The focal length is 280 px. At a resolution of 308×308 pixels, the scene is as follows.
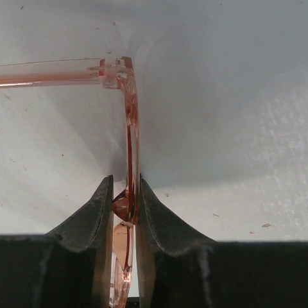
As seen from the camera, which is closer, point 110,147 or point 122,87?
point 122,87

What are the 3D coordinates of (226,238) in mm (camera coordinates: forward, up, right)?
(158, -47, 40)

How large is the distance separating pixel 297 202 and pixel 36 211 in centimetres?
16.1

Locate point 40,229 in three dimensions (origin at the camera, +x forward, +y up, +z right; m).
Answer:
(0.201, -0.057, -0.085)

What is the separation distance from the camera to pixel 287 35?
0.319 ft

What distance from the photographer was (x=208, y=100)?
4.58 inches

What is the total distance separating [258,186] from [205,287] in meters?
0.108

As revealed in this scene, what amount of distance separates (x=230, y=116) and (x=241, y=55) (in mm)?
25

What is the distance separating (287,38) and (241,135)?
0.040 metres

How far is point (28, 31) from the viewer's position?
117 millimetres

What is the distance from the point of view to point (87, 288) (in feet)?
0.174

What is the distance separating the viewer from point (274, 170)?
12.7 cm

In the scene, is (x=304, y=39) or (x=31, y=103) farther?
(x=31, y=103)

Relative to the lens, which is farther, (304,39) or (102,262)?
(304,39)

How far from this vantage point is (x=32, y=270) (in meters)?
0.030

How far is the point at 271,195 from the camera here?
135mm

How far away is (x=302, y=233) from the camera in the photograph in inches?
5.62
